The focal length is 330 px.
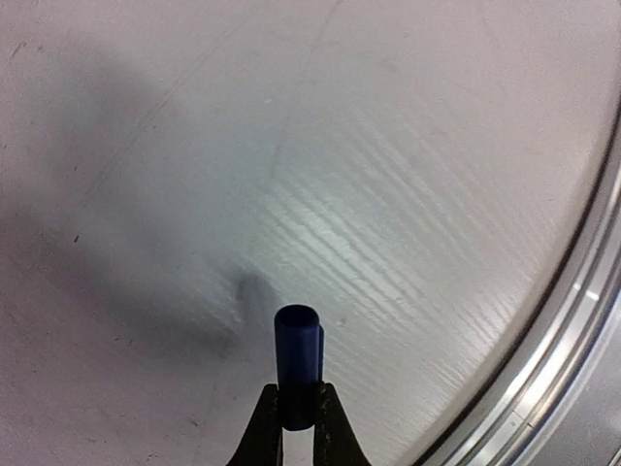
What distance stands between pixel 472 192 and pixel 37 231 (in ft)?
0.533

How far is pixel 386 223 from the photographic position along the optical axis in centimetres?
11.4

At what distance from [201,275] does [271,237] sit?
0.084 feet

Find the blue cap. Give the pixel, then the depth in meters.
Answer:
(297, 354), 0.076 meters

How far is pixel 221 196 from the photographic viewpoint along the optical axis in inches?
3.94

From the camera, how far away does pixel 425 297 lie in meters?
0.121

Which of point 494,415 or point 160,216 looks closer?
point 160,216

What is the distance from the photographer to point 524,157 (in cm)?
12.8

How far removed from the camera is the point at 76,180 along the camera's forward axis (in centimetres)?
8.8

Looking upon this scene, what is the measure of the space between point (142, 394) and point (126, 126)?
93 millimetres

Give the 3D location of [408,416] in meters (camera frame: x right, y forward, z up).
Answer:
(0.048, 0.127, -0.086)

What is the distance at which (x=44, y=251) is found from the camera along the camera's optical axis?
8.7 cm

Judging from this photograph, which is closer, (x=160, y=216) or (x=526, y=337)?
(x=160, y=216)

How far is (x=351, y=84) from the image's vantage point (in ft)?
0.347

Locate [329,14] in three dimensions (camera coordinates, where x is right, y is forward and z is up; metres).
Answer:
(0.010, 0.101, 0.076)

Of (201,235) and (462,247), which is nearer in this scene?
(201,235)

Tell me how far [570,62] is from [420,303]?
17.2 cm

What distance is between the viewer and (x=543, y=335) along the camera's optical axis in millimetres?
133
